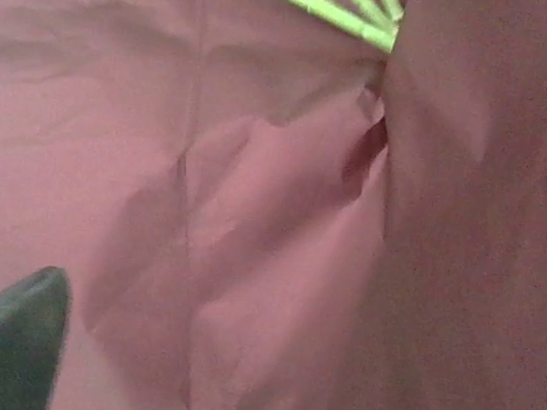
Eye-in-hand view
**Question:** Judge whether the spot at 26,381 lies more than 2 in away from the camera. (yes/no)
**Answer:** Yes

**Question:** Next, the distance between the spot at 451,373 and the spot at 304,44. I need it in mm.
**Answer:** Around 158 mm

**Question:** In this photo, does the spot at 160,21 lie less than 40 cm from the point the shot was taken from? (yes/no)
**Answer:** Yes

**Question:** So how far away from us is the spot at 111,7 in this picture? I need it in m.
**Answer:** Around 0.220 m

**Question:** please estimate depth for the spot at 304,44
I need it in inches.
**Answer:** Around 8.6 in

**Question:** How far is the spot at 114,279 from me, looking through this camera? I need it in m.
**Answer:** Around 0.202 m

